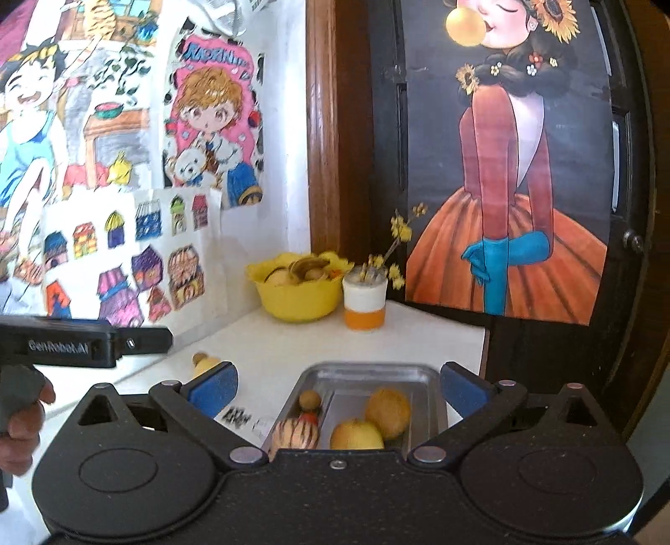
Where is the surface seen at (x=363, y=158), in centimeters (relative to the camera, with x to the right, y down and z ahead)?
(6.3, -34.0, 76.1)

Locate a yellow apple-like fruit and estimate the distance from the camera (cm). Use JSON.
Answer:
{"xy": [355, 436], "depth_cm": 28.2}

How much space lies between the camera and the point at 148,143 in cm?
38.7

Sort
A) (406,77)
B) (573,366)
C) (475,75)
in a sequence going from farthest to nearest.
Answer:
(573,366) → (406,77) → (475,75)

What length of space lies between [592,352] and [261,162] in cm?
107.1

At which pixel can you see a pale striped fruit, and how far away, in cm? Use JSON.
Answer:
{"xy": [292, 436], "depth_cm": 29.3}

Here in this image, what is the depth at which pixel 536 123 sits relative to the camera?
0.60 metres

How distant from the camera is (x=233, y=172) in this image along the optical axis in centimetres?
56.9

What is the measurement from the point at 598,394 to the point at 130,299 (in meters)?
1.29

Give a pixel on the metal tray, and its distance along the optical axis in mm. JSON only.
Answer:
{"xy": [368, 372], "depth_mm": 450}

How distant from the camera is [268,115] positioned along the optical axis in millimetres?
614

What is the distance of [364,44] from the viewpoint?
66.6 cm

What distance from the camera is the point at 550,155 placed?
0.61 m

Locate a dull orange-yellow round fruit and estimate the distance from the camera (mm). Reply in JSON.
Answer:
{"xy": [386, 411], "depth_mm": 321}

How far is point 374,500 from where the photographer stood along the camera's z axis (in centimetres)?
4.4

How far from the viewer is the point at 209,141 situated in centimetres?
49.9

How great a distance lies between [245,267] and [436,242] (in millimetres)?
510

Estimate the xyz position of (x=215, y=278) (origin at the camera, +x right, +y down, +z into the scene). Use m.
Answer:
(-0.237, -0.021, 0.573)

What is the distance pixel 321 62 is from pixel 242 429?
726 millimetres

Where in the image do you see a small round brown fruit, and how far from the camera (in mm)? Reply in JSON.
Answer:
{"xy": [310, 399], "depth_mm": 386}

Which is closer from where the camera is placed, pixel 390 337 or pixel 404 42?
pixel 390 337

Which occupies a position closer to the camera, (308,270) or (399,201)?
(308,270)
